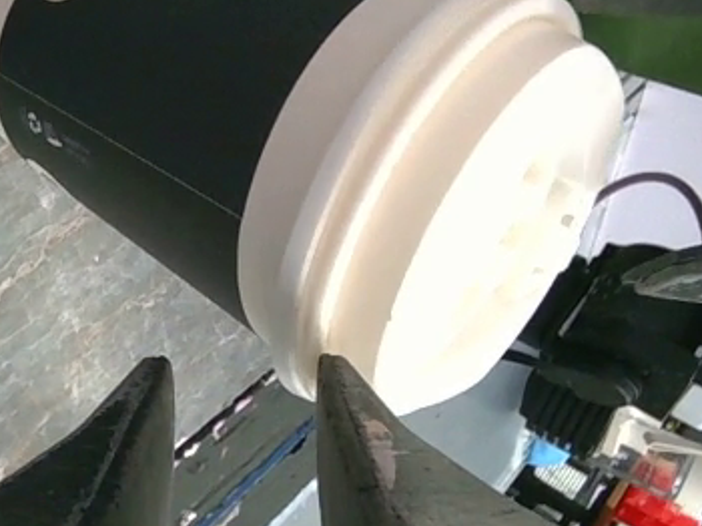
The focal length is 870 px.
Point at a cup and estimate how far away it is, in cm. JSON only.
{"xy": [329, 123], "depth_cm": 13.6}
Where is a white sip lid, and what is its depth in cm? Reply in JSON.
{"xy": [424, 253], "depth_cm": 13.5}
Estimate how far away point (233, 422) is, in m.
0.393
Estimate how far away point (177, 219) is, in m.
0.160
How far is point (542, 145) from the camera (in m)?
0.149
